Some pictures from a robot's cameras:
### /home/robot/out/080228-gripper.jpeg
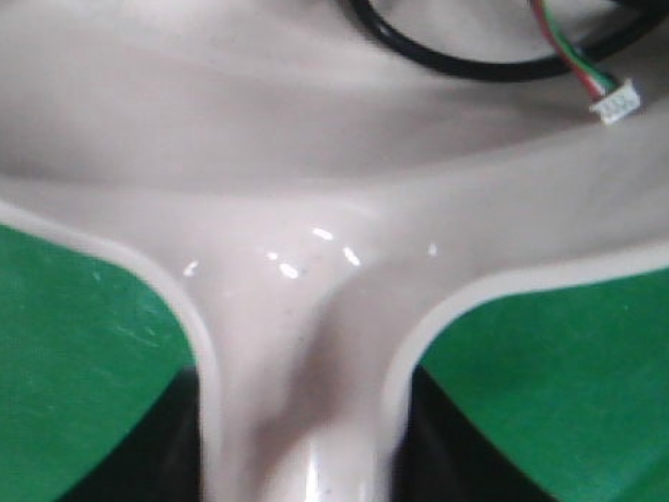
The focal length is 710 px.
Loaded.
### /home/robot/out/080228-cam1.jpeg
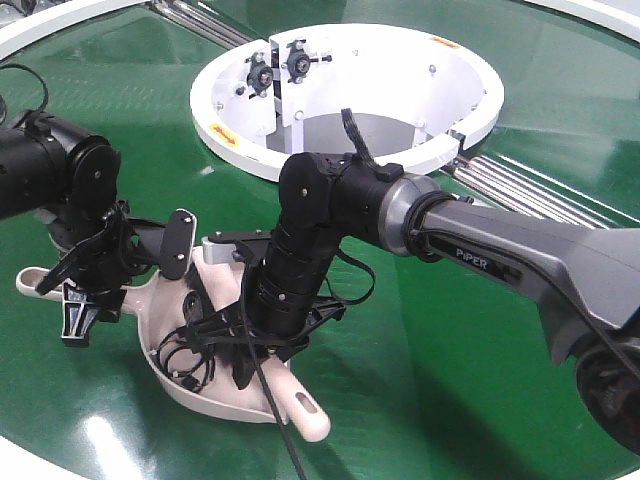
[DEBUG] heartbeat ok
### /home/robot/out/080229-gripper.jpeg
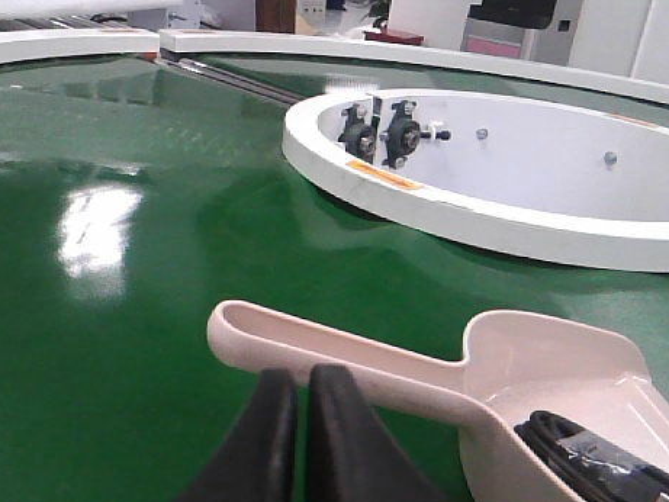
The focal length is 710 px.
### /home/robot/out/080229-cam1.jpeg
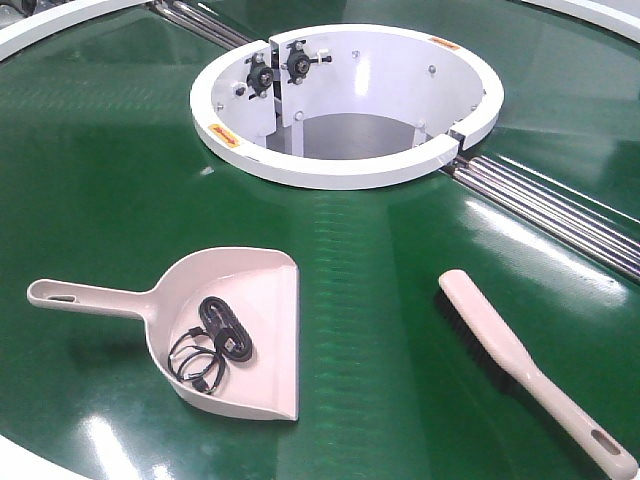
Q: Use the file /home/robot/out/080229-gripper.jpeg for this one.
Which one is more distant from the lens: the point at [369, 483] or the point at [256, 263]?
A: The point at [256, 263].
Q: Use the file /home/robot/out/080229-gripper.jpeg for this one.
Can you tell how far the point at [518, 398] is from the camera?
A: 0.433 m.
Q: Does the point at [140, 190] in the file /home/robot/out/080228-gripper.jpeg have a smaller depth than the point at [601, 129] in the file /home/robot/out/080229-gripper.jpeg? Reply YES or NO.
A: YES.
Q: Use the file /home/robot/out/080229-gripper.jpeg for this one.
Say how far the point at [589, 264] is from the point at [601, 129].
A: 0.559 m.
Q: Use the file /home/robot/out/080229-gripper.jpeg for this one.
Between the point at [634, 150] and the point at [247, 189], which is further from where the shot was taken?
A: The point at [634, 150].
